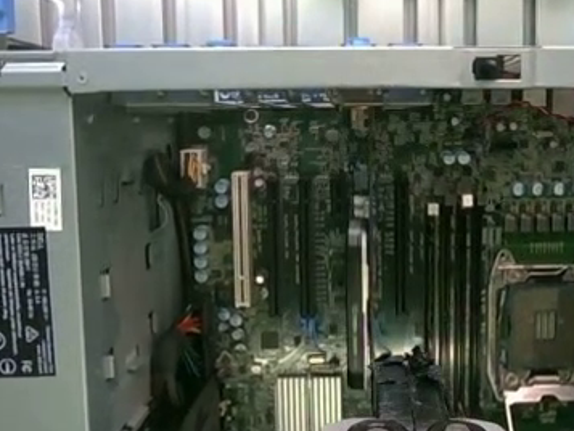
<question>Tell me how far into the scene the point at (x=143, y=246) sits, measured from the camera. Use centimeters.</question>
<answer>36.1 centimeters</answer>
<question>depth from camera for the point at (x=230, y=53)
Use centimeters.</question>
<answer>25.5 centimeters</answer>
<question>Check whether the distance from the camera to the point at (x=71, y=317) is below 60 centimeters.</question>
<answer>Yes</answer>
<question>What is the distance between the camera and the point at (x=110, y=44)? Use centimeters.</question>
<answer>43.1 centimeters</answer>
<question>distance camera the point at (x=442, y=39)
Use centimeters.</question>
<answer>40.5 centimeters</answer>
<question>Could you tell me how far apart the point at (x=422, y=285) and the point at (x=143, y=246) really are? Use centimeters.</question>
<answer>17.5 centimeters</answer>
